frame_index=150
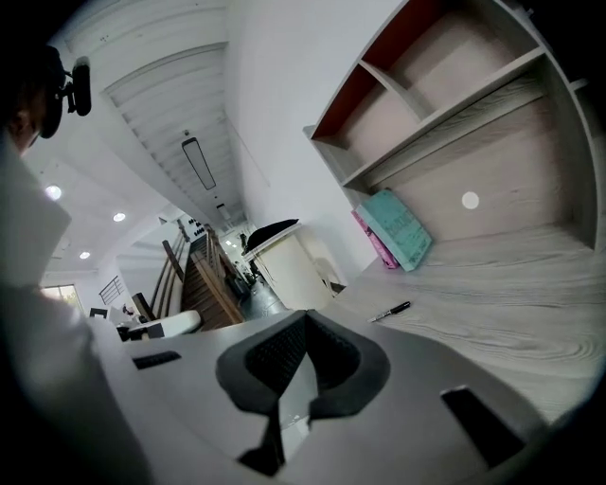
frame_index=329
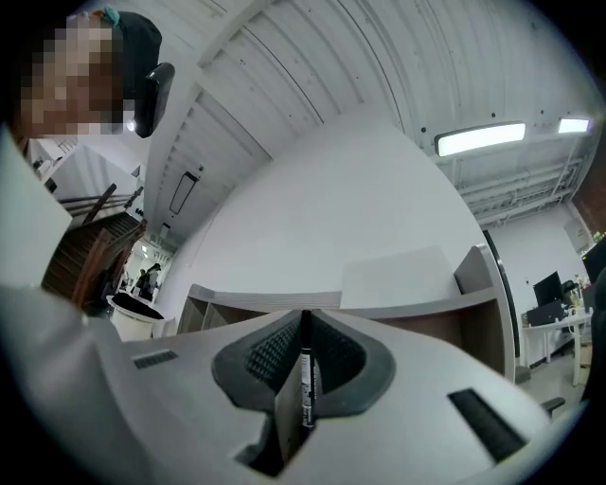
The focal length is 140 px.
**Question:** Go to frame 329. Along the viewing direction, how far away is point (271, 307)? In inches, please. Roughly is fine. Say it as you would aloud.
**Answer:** nine inches

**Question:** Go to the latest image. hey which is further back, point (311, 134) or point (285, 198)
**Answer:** point (311, 134)

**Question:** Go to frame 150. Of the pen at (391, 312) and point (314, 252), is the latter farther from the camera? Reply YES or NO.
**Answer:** YES

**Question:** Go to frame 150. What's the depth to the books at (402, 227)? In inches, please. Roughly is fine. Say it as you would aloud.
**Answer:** sixteen inches

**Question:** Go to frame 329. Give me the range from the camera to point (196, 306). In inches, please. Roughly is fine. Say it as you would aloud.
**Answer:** twenty-one inches

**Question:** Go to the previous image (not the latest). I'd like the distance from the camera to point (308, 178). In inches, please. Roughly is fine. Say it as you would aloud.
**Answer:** thirty-three inches

